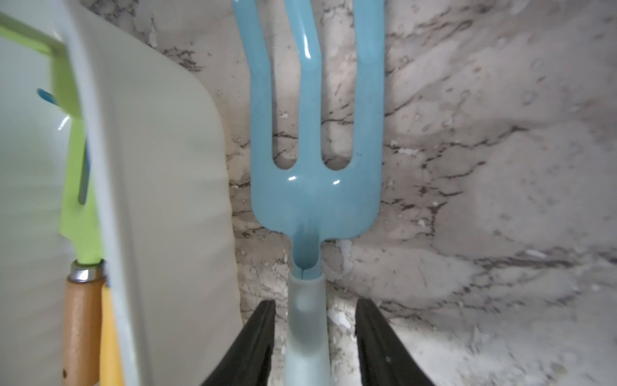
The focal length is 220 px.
What's the z-distance of the rake at 77,217 from the camera? Report lengths in m.
The picture puts the rake at 77,217 at a depth of 0.14m.

The marble table at 484,166 — depth? Report lengths in m.
In camera coordinates, the marble table at 484,166 has a depth of 0.08m.

Can you measure the spot at 520,59 to the marble table at 484,166? Report lengths in m.
A straight line from the spot at 520,59 to the marble table at 484,166 would be 0.04m long.

How far does the camera sit from the spot at 265,39? Report lengths in m.
Relative to the camera, the spot at 265,39 sits at a depth of 0.10m.

